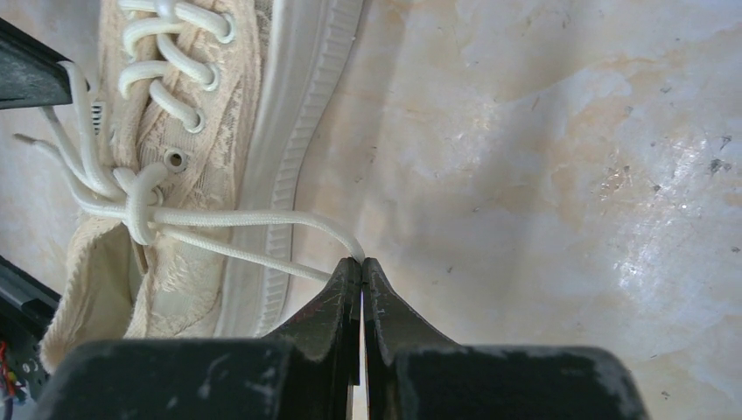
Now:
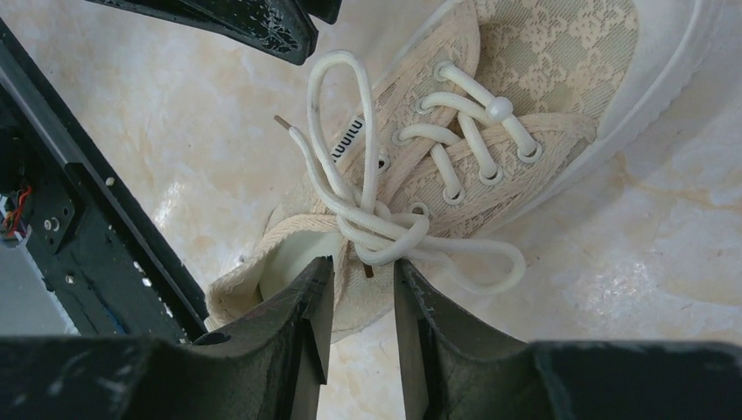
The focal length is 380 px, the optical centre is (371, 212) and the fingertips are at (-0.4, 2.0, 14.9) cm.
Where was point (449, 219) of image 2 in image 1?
[202, 148]
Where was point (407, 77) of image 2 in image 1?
[110, 36]
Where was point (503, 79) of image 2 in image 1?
out of view
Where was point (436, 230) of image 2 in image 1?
[199, 167]
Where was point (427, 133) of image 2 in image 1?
[133, 76]
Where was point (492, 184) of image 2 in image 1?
[215, 86]
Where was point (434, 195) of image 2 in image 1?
[179, 133]
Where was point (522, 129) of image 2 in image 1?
[200, 9]
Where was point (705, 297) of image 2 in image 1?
[546, 79]
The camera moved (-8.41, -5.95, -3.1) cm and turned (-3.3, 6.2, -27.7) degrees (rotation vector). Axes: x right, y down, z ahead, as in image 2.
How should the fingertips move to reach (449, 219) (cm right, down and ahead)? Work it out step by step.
In image 1: (202, 148)
Lens distortion: small
Corrected for the turn = (202, 148) rotated by (3.3, -6.2, 27.7) degrees = (207, 35)
Shift in x = 207 - 449 = -242 px
Pixels from centre = 207 - 371 = -164 px
Depth = (focal length * move right - pixels from centre * move ahead) / shift = (380 * (-8.41) - (-164) * (-3.1)) / (-242) = (-3195.8 - 508.4) / (-242) = -3704.2 / (-242) = 15.3 cm
Right of the camera = (x - centre x) * depth / focal length = (449 - 371) * 15.3 / 380 = 3.1 cm
Down from the camera = (y - centre y) * depth / focal length = (219 - 212) * 15.3 / 380 = 0.3 cm
From the fingertips = (right, down, depth) - fingertips = (3.1, 0.3, 15.3) - (-0.4, 2.0, 14.9) = (3.5, -1.7, 0.4) cm
Is that point where the fingertips would close? no
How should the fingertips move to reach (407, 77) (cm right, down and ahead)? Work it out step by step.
In image 1: (110, 36)
Lens distortion: small
Corrected for the turn = (110, 36) rotated by (3.3, -6.2, 27.7) degrees = (169, -129)
Shift in x = 169 - 407 = -238 px
Pixels from centre = 169 - 371 = -202 px
Depth = (focal length * move right - pixels from centre * move ahead) / shift = (380 * (-8.41) - (-202) * (-3.1)) / (-238) = (-3195.8 - 626.2) / (-238) = -3822 / (-238) = 16.1 cm
Right of the camera = (x - centre x) * depth / focal length = (407 - 371) * 16.1 / 380 = 1.5 cm
Down from the camera = (y - centre y) * depth / focal length = (77 - 212) * 16.1 / 380 = -5.7 cm
From the fingertips = (right, down, depth) - fingertips = (1.5, -5.7, 16.1) - (-0.4, 2.0, 14.9) = (1.9, -7.7, 1.2) cm
Is that point where the fingertips would close? no
